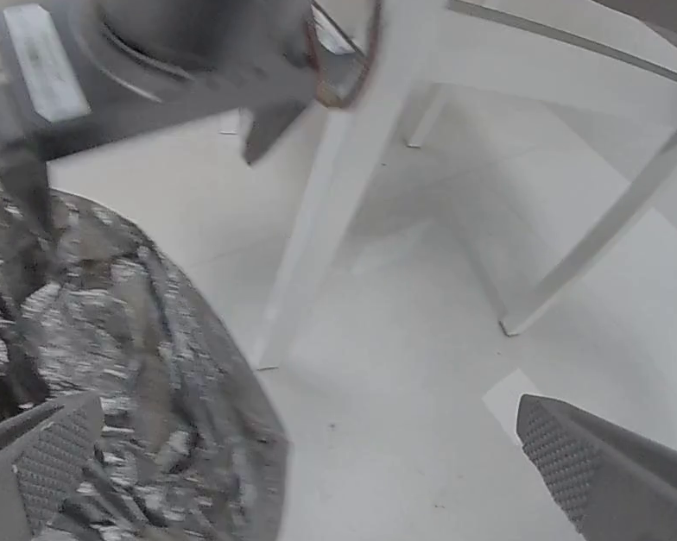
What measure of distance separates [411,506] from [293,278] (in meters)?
0.27

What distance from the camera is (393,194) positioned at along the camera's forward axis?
0.69 meters

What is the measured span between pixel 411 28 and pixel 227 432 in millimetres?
190

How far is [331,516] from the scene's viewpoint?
0.41 meters

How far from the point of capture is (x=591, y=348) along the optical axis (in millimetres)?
637

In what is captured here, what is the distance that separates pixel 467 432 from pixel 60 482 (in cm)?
48.5

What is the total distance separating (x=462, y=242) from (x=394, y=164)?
0.18 metres

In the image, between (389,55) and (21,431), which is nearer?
(21,431)

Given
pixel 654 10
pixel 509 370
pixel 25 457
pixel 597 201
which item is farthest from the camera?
pixel 597 201

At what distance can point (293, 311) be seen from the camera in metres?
0.39

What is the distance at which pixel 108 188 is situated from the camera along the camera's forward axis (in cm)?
52.1

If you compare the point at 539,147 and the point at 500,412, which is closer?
the point at 500,412

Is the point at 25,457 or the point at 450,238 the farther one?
the point at 450,238

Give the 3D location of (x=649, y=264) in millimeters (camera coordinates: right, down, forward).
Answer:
(628, 10, 812)

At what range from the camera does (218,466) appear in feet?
0.56

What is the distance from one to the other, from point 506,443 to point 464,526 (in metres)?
0.12

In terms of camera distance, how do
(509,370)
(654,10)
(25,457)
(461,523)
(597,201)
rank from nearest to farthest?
(25,457) → (654,10) → (461,523) → (509,370) → (597,201)

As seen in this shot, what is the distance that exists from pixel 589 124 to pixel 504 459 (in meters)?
0.89

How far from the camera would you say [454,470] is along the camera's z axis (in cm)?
46.9

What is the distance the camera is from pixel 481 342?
57.8cm

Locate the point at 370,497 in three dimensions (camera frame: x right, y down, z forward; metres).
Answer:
(0.034, 0.224, 0.427)

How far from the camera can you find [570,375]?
0.59 metres

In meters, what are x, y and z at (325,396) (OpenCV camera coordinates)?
(-0.012, 0.133, 0.473)
